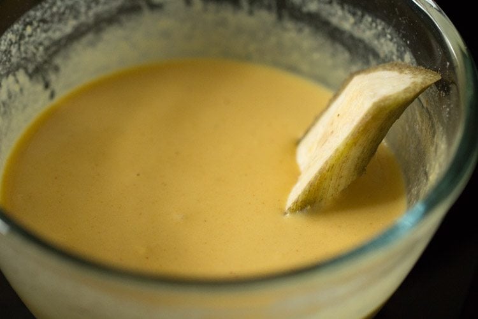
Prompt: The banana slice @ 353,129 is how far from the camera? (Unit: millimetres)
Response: 357

